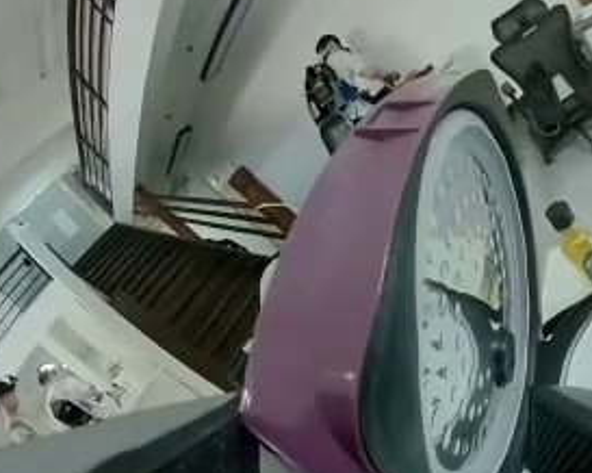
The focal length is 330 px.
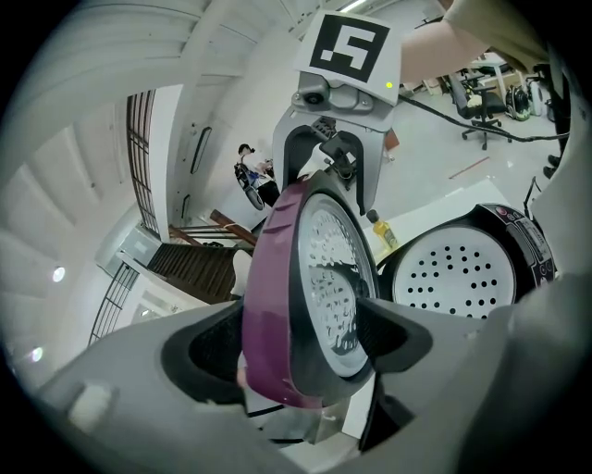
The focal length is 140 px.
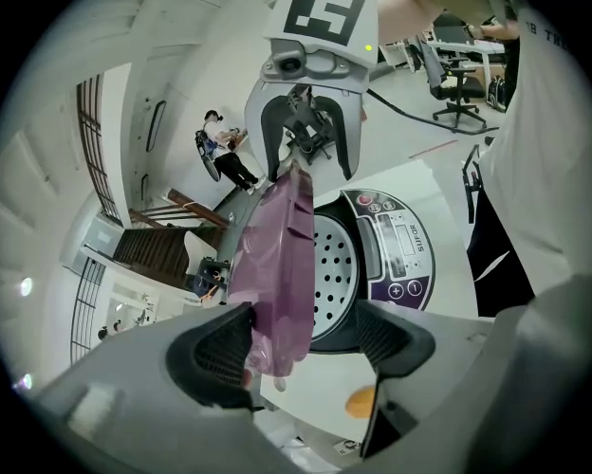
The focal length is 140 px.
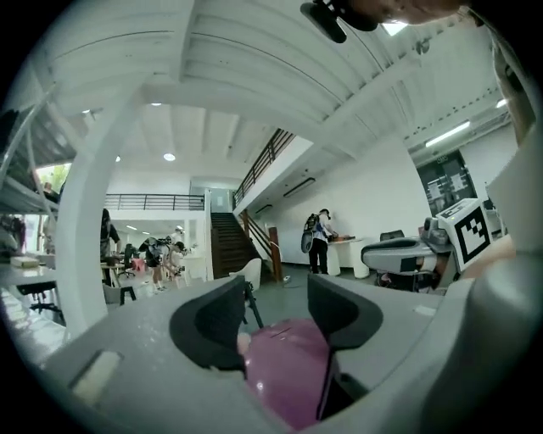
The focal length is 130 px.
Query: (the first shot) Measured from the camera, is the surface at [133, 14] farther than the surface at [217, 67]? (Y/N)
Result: N
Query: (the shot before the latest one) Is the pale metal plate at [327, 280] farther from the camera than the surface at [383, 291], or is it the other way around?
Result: The more distant is the pale metal plate at [327, 280].
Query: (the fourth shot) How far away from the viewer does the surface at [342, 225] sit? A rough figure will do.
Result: The depth is 2.7 m.
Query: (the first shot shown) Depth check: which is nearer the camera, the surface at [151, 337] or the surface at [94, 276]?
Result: The surface at [151, 337] is closer.
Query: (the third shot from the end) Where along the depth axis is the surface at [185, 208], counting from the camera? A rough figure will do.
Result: About 3.4 m from the camera.
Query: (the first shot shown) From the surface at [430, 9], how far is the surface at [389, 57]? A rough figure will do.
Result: It comes to 0.5 m.
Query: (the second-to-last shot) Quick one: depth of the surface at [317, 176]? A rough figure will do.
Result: The depth is 2.0 m.
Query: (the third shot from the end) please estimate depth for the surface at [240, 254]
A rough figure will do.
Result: I'd say 1.0 m.
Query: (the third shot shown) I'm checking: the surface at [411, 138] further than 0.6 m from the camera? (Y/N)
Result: Y
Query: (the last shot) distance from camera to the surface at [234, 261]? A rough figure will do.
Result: Estimated at 3.2 m.
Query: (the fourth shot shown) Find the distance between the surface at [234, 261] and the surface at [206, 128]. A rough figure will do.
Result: roughly 4.5 m
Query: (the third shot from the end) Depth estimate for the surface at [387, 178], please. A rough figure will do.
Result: The surface at [387, 178] sits about 1.7 m away.
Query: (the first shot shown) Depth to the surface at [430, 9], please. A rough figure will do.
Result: Somewhere near 2.1 m.
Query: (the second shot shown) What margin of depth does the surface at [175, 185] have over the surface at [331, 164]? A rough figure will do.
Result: Depth difference is 0.4 m.
